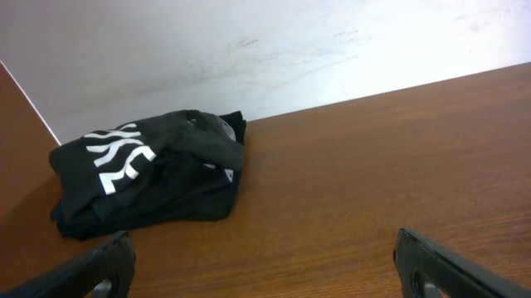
- remaining fingertip advance to the black garment at pixel 183,187: 9.5 inches
- lateral correction for the black garment at pixel 183,187: 4.5 inches left
